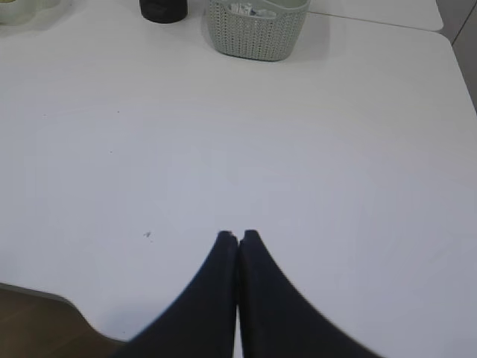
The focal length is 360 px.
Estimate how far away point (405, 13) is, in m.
0.686
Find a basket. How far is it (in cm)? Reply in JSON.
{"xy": [265, 37], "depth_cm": 52.6}
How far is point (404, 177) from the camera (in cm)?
43.0
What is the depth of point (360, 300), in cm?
33.4
